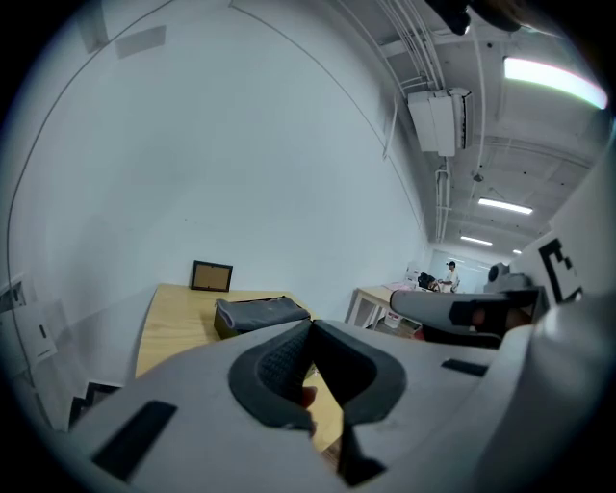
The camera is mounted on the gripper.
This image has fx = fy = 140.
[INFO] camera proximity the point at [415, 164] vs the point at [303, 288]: The point at [303, 288]
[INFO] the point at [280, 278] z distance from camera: 73 cm
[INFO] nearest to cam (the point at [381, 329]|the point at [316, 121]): The point at [316, 121]
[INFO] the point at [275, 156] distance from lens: 57 cm
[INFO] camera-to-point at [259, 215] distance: 59 cm
